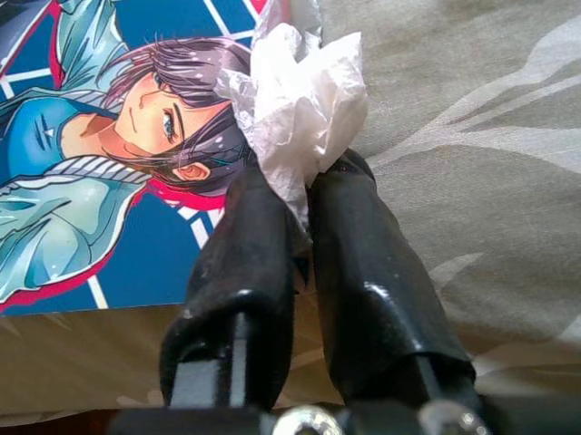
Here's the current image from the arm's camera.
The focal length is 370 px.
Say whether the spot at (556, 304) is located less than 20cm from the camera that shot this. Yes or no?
yes

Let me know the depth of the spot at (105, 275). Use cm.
10cm

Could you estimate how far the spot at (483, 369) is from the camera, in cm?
11cm

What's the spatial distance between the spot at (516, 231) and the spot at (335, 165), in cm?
5cm

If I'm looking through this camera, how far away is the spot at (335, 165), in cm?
9cm

